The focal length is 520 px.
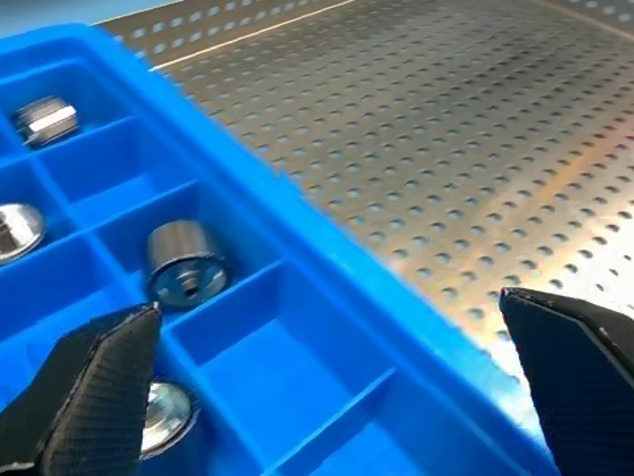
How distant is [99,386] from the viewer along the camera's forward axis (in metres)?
0.072

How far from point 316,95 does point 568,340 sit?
28.3 centimetres

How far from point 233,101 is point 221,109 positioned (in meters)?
0.012

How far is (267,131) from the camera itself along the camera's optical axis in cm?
31.0

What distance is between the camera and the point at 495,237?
27.1 centimetres

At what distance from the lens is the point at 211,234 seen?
202mm

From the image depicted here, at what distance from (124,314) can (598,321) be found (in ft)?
0.254

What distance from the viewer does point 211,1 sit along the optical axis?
357mm

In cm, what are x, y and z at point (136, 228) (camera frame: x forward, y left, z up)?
(20.6, 7.3, 0.4)

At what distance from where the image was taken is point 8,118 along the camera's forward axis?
9.63 inches

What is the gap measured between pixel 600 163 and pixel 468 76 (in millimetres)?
109

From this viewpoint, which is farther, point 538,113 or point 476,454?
point 538,113

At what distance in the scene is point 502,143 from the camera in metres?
0.326

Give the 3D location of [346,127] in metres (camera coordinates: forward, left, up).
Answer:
(0.321, -0.018, 0.067)

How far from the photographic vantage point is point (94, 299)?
0.207 m

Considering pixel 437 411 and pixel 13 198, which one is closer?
pixel 437 411

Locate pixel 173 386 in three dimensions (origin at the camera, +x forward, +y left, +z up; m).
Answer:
(0.161, 0.045, -0.047)

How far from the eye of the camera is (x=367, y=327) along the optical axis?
0.547 ft

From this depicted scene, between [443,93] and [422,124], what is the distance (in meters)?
0.044

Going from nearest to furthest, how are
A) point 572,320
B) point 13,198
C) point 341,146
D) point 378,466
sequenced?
point 572,320 < point 378,466 < point 13,198 < point 341,146

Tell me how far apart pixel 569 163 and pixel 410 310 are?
0.704 ft

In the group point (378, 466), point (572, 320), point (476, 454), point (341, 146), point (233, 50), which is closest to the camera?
point (572, 320)

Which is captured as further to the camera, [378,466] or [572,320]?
[378,466]
